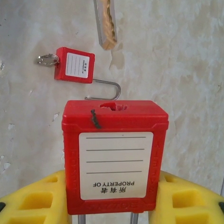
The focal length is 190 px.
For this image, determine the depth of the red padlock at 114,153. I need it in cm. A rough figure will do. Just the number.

7

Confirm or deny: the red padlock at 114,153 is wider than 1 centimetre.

yes

